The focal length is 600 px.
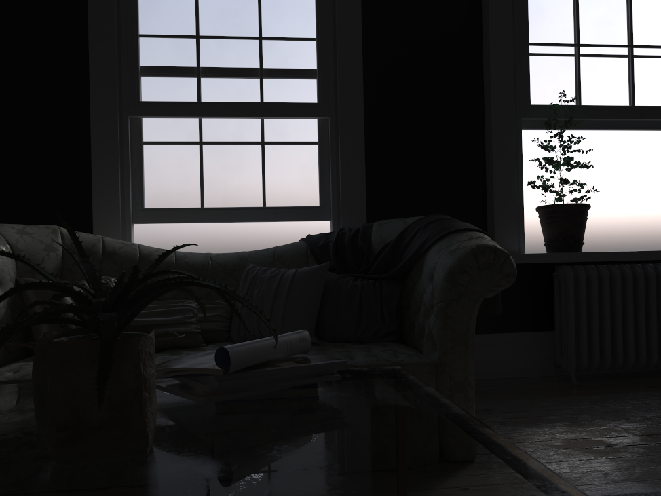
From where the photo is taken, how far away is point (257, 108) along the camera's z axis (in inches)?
164

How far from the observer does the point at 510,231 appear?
14.2 ft

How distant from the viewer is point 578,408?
11.3ft

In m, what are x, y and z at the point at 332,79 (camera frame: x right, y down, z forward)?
(0.02, -1.18, 4.25)

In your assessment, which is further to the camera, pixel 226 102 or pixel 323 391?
pixel 226 102

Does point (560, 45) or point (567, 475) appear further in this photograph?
point (560, 45)

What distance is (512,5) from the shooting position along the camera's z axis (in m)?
4.40

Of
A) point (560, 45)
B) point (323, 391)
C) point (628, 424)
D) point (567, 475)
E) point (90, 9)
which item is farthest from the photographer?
point (560, 45)

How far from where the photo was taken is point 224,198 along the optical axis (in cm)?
421

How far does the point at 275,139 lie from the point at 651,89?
286cm

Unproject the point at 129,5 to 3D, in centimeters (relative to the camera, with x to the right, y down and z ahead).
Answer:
(-135, -163, 409)

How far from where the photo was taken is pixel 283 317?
3155 mm

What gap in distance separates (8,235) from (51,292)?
15.7 inches

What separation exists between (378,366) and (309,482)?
187 centimetres

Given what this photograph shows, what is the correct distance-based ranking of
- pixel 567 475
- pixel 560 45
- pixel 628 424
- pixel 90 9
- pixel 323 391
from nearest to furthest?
pixel 323 391
pixel 567 475
pixel 628 424
pixel 90 9
pixel 560 45

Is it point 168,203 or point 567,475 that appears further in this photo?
point 168,203

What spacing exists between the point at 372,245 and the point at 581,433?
1.47 meters

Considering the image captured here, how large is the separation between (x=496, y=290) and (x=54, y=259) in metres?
2.33

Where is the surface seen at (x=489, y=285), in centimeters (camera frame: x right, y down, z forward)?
(72, 17, 271)

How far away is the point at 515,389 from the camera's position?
4.02 meters

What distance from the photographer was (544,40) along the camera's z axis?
4481 mm

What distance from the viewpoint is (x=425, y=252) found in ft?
10.3

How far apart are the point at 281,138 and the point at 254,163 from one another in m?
0.26
